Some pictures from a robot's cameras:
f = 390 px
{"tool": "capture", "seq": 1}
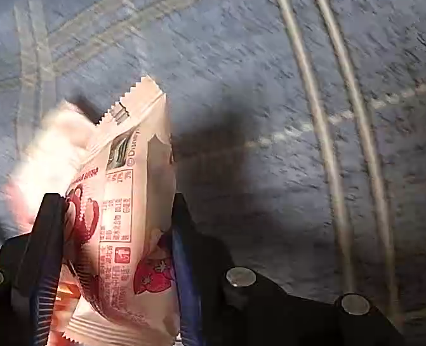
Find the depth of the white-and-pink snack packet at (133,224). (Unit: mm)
93 mm
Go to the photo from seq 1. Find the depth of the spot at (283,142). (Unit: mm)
147 mm
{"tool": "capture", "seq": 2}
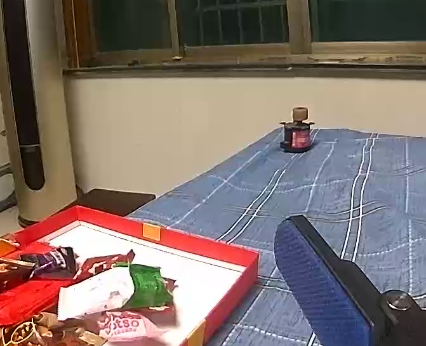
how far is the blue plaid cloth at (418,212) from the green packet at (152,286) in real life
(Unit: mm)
353 mm
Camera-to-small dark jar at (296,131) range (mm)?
795 mm
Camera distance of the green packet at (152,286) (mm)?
323 mm
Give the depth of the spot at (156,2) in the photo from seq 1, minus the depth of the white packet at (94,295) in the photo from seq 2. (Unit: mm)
-114 mm
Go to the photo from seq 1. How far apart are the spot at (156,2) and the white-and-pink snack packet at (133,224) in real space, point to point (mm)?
124 mm
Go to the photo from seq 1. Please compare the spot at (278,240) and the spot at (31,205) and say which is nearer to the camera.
The spot at (278,240)
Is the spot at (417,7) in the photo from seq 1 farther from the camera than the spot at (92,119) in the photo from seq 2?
No
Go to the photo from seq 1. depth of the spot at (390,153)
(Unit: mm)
130 mm
